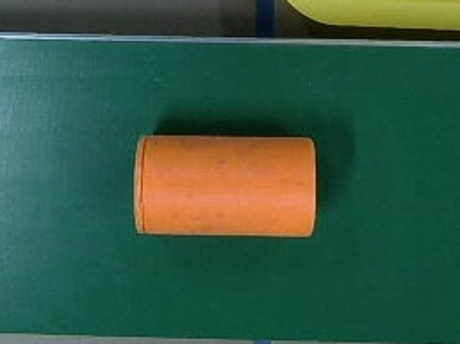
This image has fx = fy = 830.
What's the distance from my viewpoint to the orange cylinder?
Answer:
About 0.368 m.
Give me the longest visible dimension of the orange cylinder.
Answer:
About 0.080 m.
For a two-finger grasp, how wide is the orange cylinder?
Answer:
About 0.043 m.
